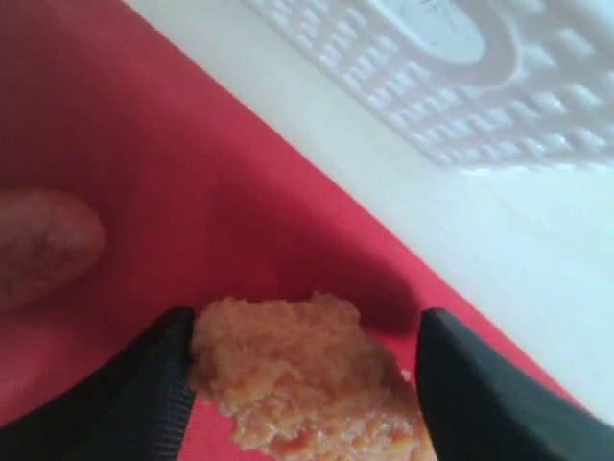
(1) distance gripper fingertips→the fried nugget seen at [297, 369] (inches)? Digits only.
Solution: 0.6
